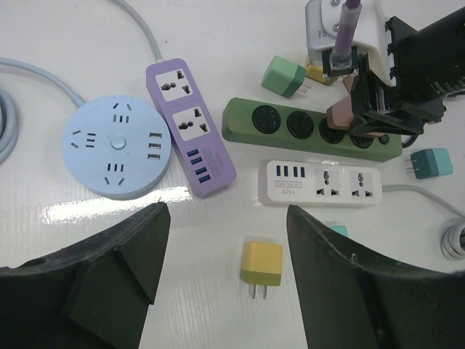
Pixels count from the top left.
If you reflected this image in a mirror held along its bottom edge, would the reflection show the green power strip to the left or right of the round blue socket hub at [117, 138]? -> right
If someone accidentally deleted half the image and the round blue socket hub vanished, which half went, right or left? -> left
